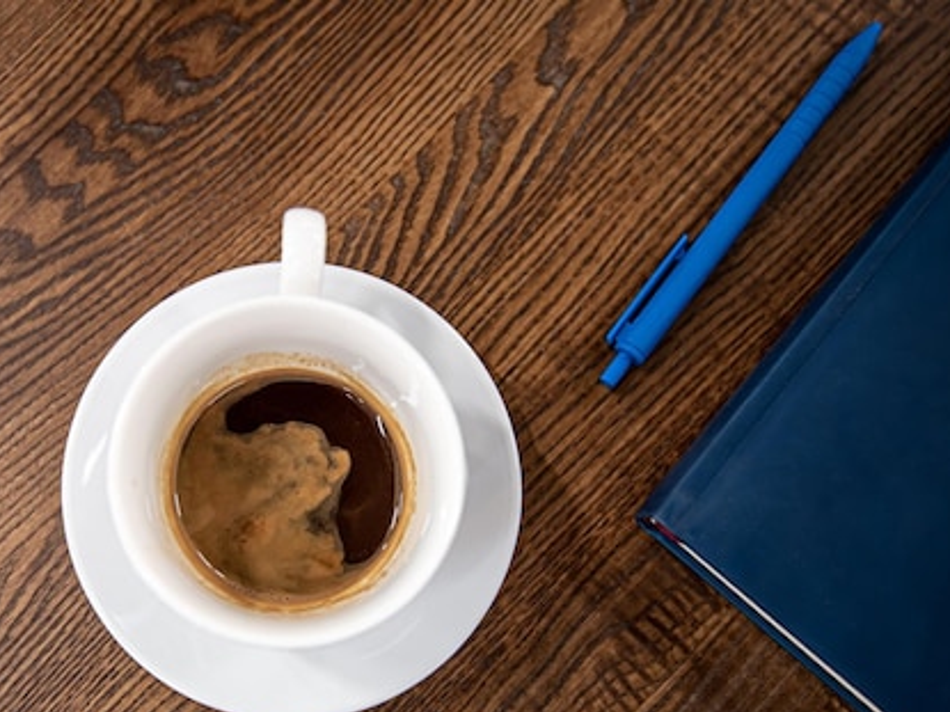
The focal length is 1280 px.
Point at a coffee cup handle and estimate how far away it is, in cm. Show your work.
Pixel: (303, 252)
Edges: (298, 294), (305, 209)
Apparent span = √((305 - 298)² + (294 - 209)²) = 85 px
Actual span ≈ 2.3 cm
Distance = focal length × actual span / apparent span = 1280 × 2.3 / 85 = 34.6 cm
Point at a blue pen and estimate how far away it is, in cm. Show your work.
Pixel: (729, 216)
Edges: (600, 381), (880, 28)
Apparent span = √((880 - 600)² + (381 - 28)²) = 451 px
Actual span ≈ 14.4 cm
Distance = focal length × actual span / apparent span = 1280 × 14.4 / 451 = 40.9 cm
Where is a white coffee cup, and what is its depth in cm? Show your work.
Pixel: (243, 356)
Edges: (257, 644), (317, 214)
Apparent span = √((317 - 257)² + (644 - 214)²) = 434 px
Actual span ≈ 12.1 cm
Distance = focal length × actual span / apparent span = 1280 × 12.1 / 434 = 35.7 cm
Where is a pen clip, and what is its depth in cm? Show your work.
Pixel: (648, 287)
Edges: (607, 342), (685, 234)
Apparent span = √((685 - 607)² + (342 - 234)²) = 133 px
Actual span ≈ 4.3 cm
Distance = focal length × actual span / apparent span = 1280 × 4.3 / 133 = 41.4 cm
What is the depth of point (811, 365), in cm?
39.2
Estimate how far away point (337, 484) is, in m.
0.40
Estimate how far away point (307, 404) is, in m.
0.40
